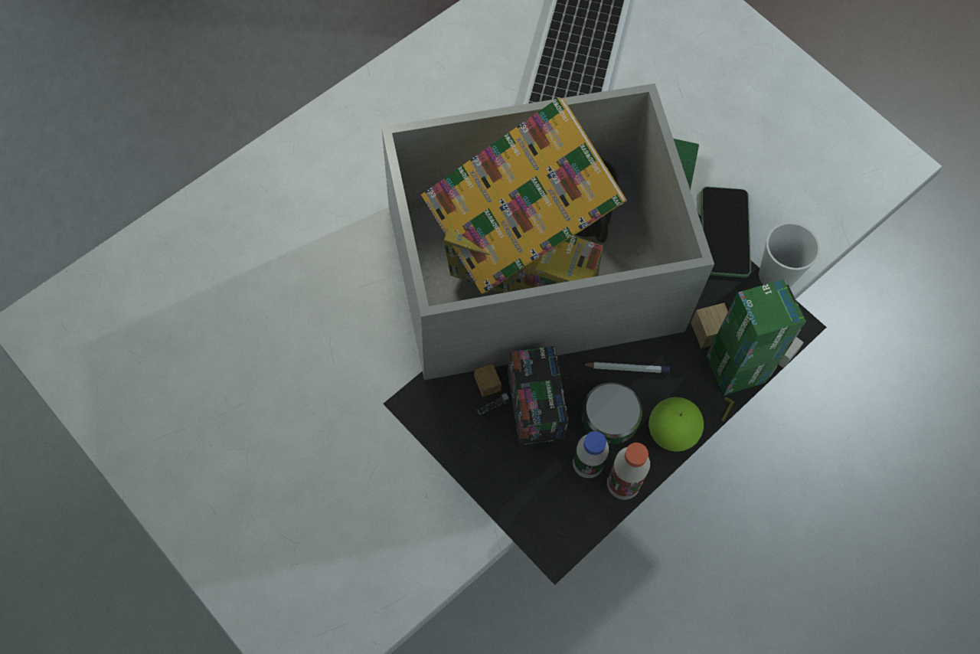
what depth is the bottle near (628, 471) at
[meters] Return JSON.
Answer:
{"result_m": 1.59}
what depth is the book near (524, 194) at
[meters] Return JSON.
Answer:
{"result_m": 1.61}
what depth is the can near (612, 412) at
[meters] Return JSON.
Answer:
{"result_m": 1.70}
